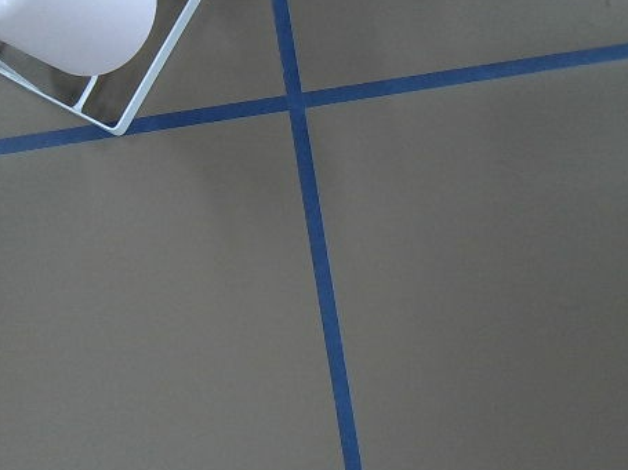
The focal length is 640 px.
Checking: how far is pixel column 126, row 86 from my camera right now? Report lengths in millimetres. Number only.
402

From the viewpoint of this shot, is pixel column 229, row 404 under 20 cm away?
no

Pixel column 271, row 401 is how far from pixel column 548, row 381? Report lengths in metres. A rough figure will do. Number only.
0.17

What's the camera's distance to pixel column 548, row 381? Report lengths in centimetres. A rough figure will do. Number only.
39

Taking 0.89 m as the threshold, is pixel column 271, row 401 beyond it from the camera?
no

